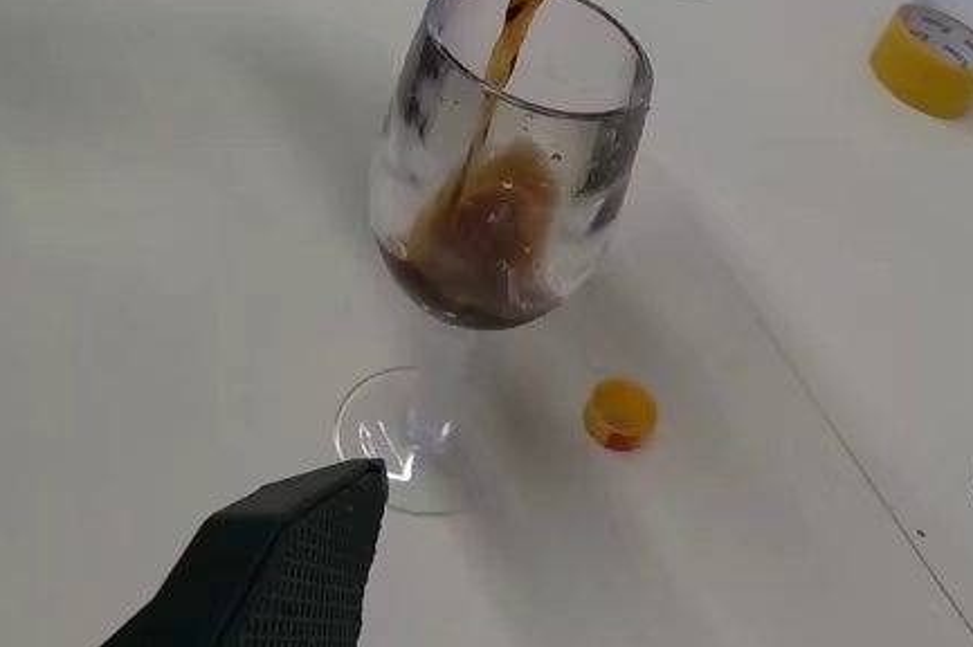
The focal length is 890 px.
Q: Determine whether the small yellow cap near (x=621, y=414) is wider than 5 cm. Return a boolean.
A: false
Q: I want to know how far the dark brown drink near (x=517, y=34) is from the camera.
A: around 23.9 cm
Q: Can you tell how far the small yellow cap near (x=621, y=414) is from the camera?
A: around 37.1 cm
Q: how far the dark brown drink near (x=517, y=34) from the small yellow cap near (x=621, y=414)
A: around 17.2 cm
